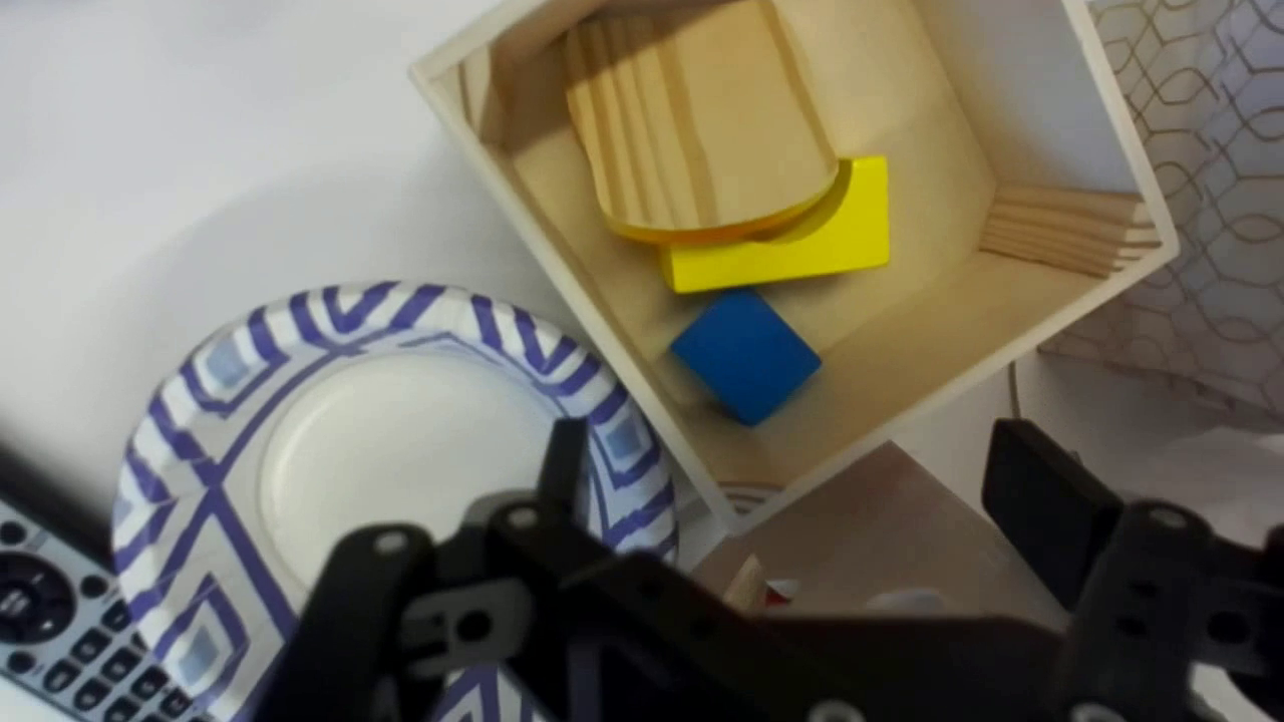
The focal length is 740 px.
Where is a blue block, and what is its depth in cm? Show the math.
Position in the image: (746, 352)
Endpoints: (702, 311), (786, 399)
Size in pixels = √((786 − 702)² + (399 − 311)²) = 122 px
Actual size ≈ 3.5 cm
Distance = focal length × actual size ÷ size in pixels = 740 × 3.5 ÷ 122 = 21.2 cm
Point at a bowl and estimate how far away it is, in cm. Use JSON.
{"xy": [401, 441], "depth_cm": 22.1}
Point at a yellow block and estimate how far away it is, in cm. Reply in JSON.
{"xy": [803, 241], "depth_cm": 19.7}
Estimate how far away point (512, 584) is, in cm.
10.9
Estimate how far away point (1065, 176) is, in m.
0.200
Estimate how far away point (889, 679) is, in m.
0.085
